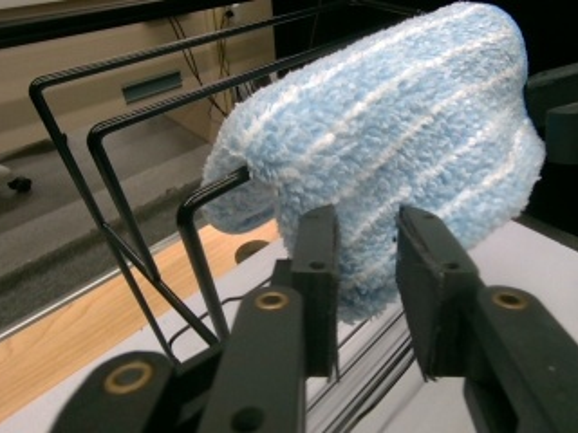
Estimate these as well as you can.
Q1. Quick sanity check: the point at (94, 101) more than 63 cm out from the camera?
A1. Yes.

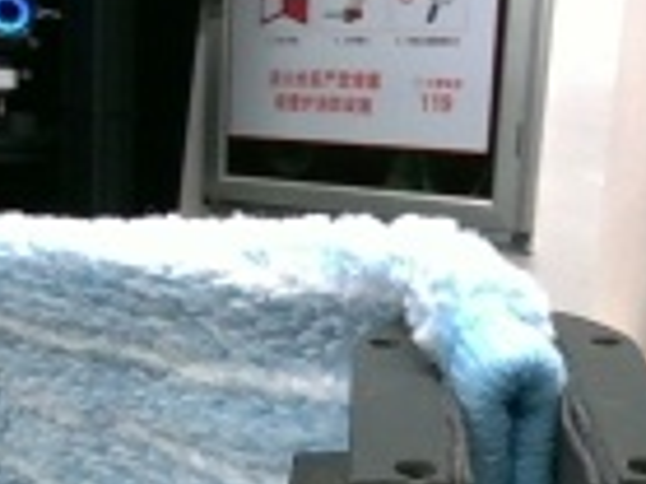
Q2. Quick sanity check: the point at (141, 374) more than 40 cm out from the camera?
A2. No.

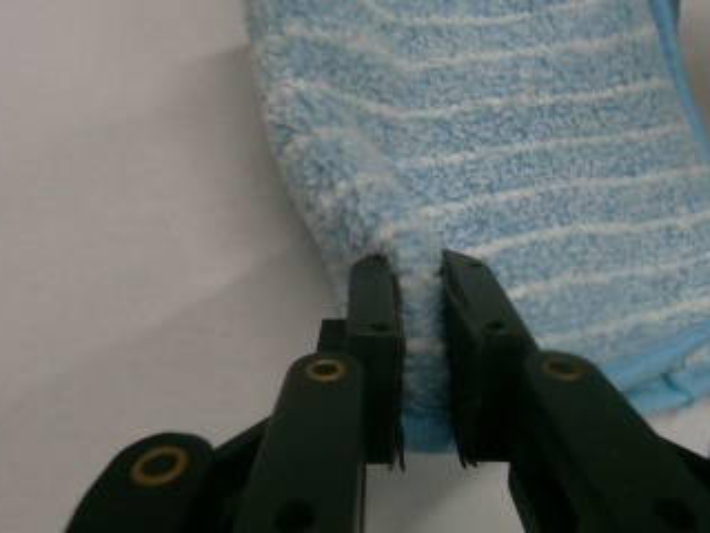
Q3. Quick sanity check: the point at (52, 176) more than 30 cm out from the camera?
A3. No.

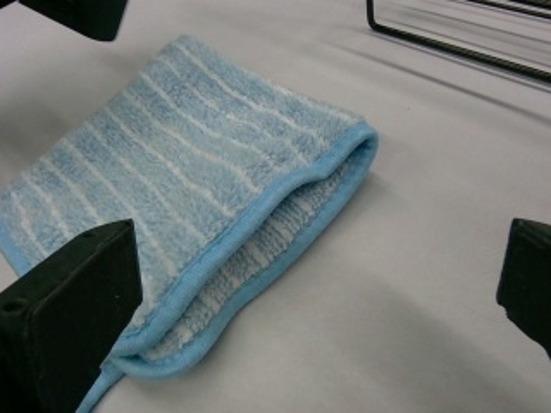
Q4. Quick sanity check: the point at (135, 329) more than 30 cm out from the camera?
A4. No.

